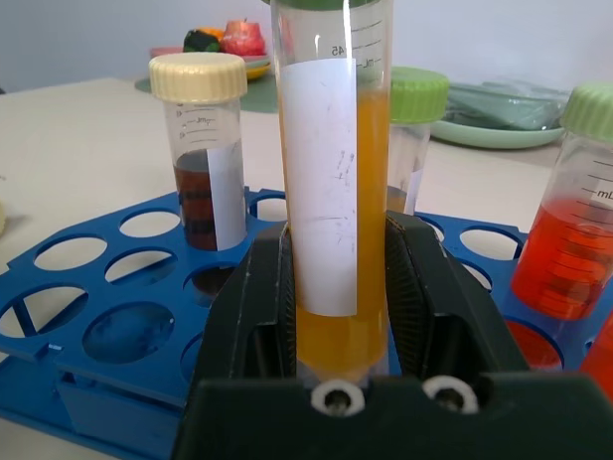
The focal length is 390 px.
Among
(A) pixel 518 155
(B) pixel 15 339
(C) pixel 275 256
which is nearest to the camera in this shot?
(C) pixel 275 256

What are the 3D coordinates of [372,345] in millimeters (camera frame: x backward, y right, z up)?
(-102, 17, -30)

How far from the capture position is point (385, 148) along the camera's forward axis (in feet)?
0.302

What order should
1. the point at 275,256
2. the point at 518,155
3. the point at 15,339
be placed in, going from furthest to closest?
the point at 518,155 > the point at 15,339 > the point at 275,256

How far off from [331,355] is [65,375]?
3.12 inches

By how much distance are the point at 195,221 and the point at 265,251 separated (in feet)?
0.259

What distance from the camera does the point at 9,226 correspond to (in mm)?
254

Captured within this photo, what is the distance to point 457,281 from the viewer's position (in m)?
0.071

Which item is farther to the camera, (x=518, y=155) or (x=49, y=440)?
(x=518, y=155)

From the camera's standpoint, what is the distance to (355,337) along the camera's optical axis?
99 mm

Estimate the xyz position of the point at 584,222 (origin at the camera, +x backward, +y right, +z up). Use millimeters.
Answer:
(-121, 86, 2)

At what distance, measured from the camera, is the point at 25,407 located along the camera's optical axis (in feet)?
0.458

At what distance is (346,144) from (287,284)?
32 millimetres

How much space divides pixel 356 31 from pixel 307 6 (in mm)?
11

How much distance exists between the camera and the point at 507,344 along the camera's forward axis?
6.4cm

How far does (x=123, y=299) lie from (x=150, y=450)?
48 millimetres

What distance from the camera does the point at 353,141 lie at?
0.084m

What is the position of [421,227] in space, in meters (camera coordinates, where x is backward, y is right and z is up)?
(-0.090, 0.027, 0.001)

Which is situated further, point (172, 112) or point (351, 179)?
point (172, 112)

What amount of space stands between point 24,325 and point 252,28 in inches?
23.23

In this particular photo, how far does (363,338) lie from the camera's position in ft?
0.327

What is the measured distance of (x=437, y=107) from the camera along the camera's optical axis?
0.111 metres

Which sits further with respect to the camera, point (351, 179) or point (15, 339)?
point (15, 339)
